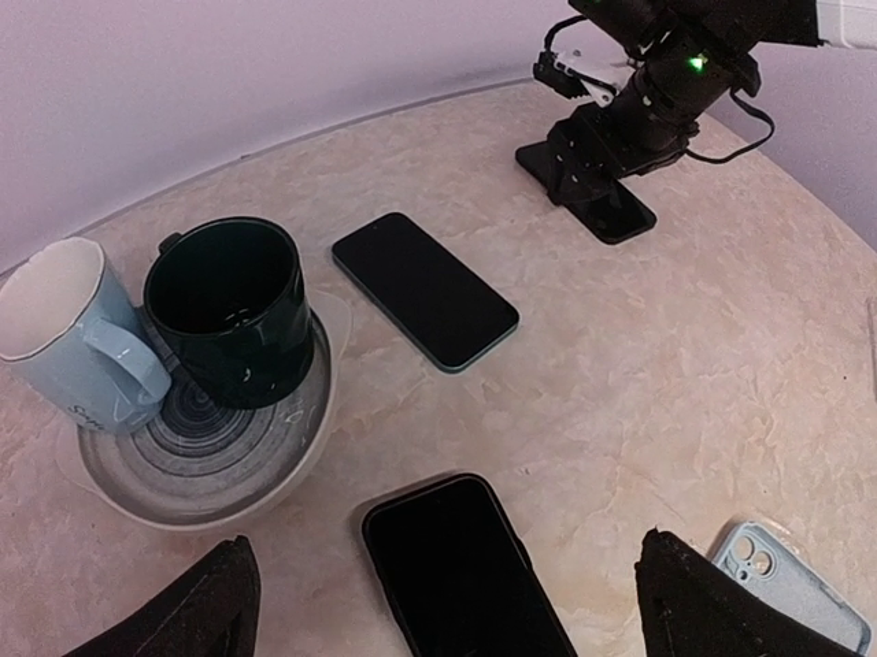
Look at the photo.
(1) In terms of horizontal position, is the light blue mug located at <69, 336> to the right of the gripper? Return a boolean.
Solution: false
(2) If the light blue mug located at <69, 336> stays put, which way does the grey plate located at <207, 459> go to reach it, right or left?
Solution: left
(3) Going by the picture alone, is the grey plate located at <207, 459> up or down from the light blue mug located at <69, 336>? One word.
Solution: down
